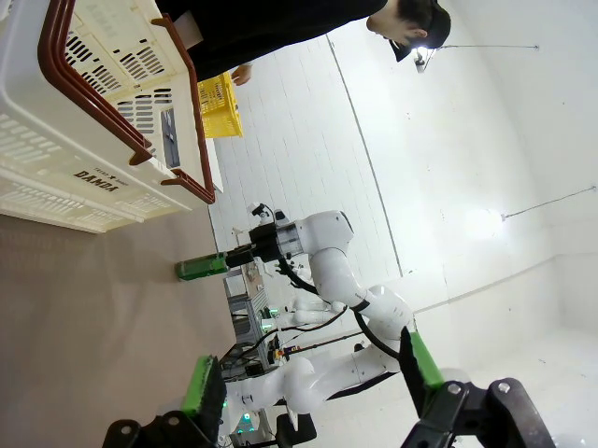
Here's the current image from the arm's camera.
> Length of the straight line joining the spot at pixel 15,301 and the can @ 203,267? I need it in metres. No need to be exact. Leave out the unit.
0.5
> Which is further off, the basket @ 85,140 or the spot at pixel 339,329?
spot at pixel 339,329
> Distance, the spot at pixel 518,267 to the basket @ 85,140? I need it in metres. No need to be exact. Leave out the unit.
4.9
